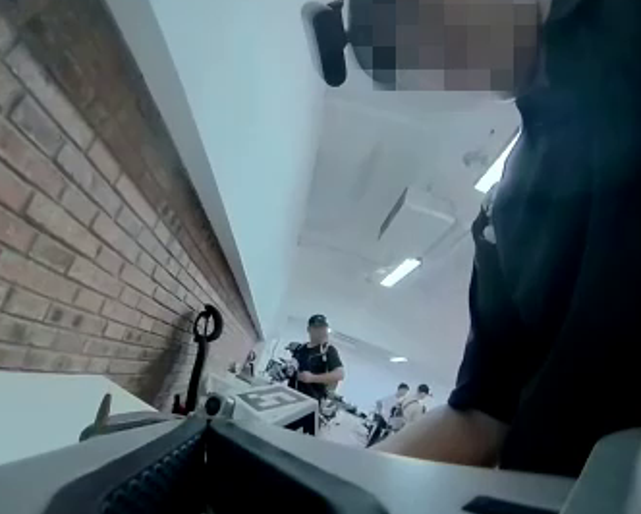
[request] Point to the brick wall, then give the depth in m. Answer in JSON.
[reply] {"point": [10, 211], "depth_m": 0.3}
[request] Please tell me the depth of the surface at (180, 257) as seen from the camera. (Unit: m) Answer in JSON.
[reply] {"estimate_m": 1.0}
